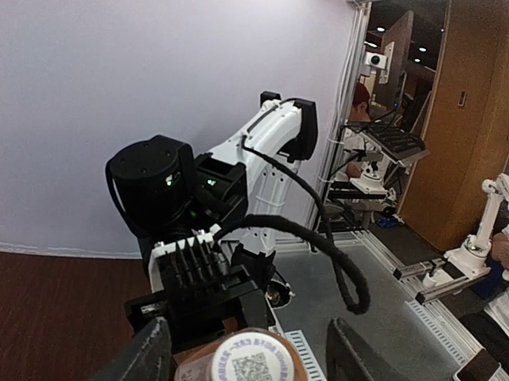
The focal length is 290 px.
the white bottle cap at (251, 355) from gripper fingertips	0.009 metres.
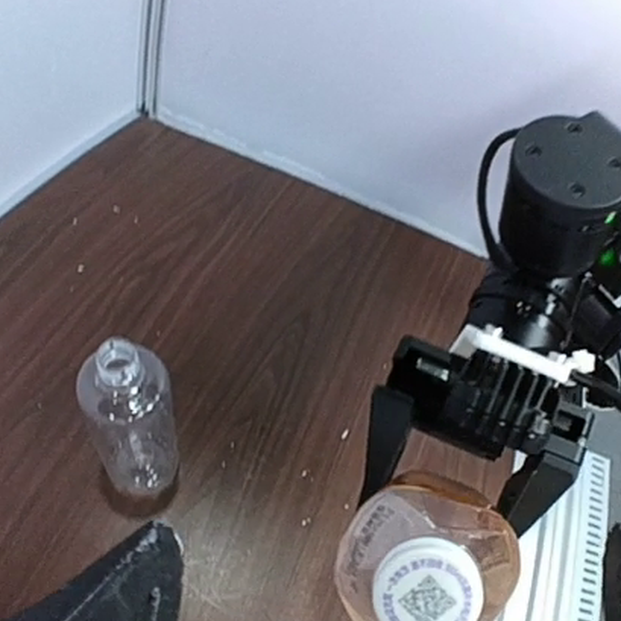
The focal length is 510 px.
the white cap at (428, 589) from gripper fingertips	0.035 metres.
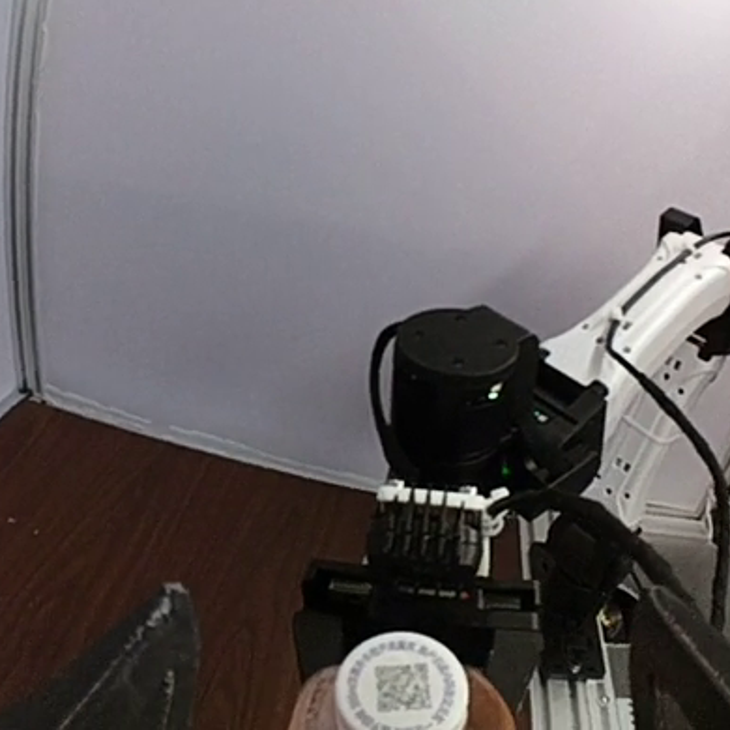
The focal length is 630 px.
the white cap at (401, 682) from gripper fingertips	0.037 metres.
